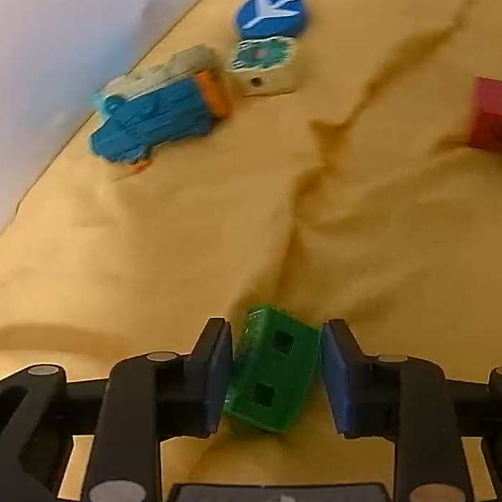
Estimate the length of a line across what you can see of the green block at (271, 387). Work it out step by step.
Physical size ≈ 3.6 cm
Edge pixels: (261, 430), (290, 314)
Apparent size = √((290 - 261)² + (430 - 314)²) = 120 px
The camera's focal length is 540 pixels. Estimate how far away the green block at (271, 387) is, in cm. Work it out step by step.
Depth = focal length · physical size / apparent size = 540 · 3.6 / 120 = 16.2 cm
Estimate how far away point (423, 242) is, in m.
0.179
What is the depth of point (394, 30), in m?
0.237
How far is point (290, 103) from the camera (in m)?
0.234
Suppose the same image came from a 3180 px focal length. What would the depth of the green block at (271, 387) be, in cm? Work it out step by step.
Depth = focal length · physical size / apparent size = 3180 · 3.6 / 120 = 95.4 cm
